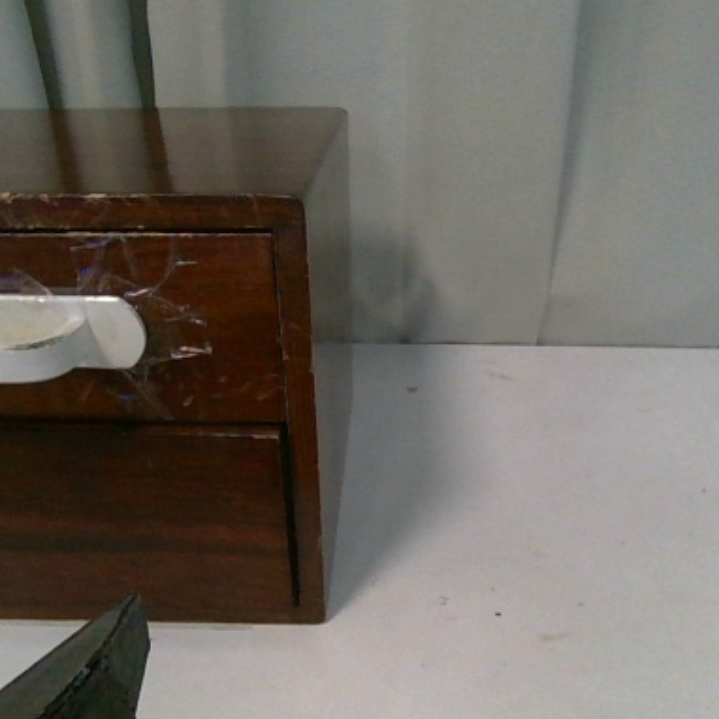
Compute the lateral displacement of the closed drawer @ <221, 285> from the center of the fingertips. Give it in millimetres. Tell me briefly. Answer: About 68 mm left, I think.
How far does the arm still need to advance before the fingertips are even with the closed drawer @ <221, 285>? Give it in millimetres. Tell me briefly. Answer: Close to 197 mm.
